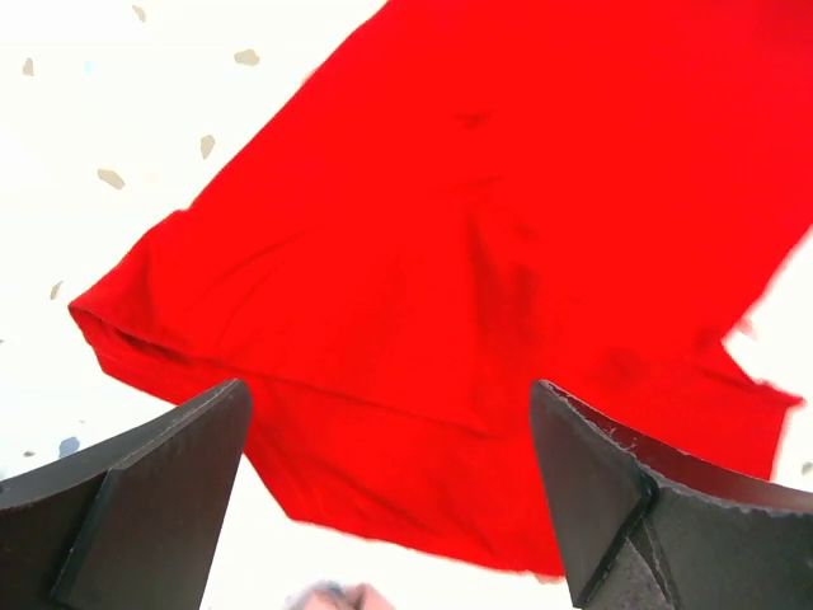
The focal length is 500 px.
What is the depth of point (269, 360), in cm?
29.9
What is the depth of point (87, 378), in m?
0.297
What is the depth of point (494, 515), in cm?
31.7
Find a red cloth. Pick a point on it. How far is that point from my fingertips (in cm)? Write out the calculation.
Where the fingertips would meet: pixel (387, 391), depth ~ 14.8 cm
Red cloth: pixel (510, 193), depth ~ 32.3 cm
Ahead = object depth - fingertip depth = 32.3 - 14.8 = 17.5 cm
Right of the fingertips ~ 7.0 cm
Down from the fingertips ~ -10.0 cm
Straight-line distance = sqrt(ahead**2 + right**2 + down**2) = sqrt(17.5**2 + 7.0**2 + (-10.0)**2) = 21.3 cm
